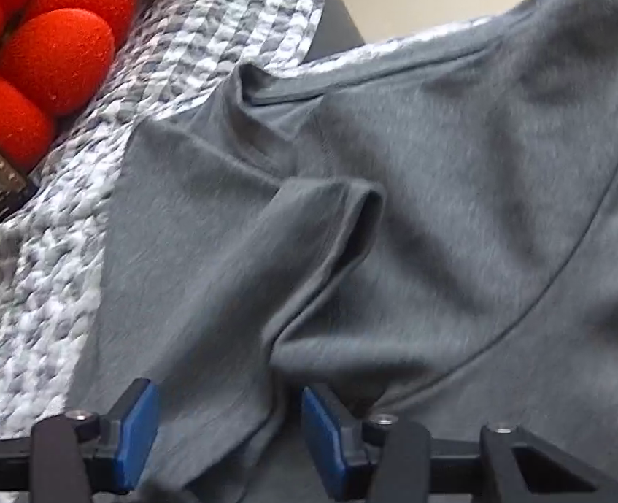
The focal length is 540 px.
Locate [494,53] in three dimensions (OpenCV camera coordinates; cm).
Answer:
(8.8, -9.0, 22.8)

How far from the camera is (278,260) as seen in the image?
0.22 meters

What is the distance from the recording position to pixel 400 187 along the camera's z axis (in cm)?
21.5

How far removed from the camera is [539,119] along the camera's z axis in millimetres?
196

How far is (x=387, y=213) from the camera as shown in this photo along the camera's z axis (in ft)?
0.70

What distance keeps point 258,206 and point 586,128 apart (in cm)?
15.4

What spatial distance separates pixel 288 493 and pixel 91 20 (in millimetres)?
477

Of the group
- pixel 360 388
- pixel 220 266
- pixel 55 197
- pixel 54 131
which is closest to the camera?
pixel 360 388

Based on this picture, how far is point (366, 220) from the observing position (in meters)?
0.21

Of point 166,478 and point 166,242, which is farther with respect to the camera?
point 166,242

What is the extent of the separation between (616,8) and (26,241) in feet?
1.30

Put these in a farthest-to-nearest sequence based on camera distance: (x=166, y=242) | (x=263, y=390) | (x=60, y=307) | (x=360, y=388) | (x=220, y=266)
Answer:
(x=60, y=307) > (x=166, y=242) > (x=220, y=266) > (x=263, y=390) > (x=360, y=388)

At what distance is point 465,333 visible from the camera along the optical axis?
0.17 m

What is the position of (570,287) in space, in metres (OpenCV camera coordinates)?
(0.086, 0.011, 0.163)

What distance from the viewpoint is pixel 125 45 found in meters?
0.54

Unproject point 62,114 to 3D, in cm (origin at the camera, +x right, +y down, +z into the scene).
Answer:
(-23.9, -13.7, 48.1)

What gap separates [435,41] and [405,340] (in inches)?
7.09

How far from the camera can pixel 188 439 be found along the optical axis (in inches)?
7.69

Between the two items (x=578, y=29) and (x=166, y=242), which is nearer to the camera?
(x=578, y=29)

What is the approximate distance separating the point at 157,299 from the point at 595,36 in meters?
0.23

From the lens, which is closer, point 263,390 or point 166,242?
point 263,390

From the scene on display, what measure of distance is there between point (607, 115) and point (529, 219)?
0.180 feet

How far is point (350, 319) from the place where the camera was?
19.5cm
